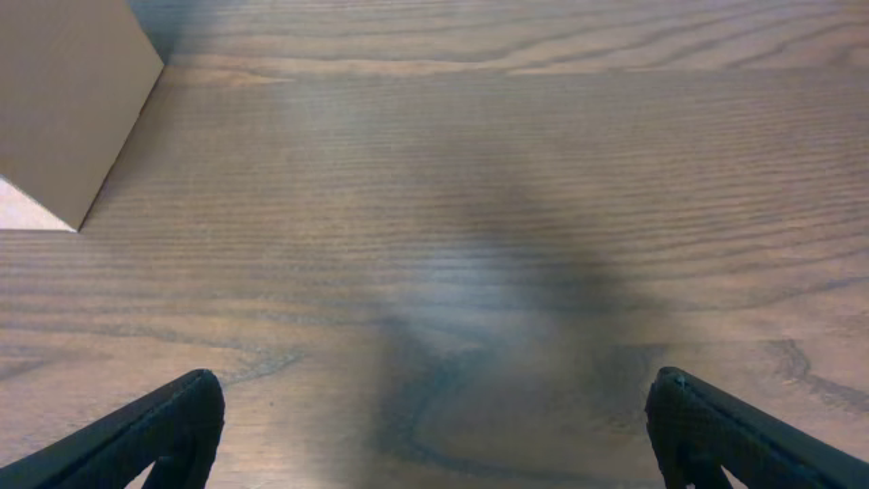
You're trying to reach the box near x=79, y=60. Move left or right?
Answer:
Left
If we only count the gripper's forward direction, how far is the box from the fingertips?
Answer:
16.4 cm
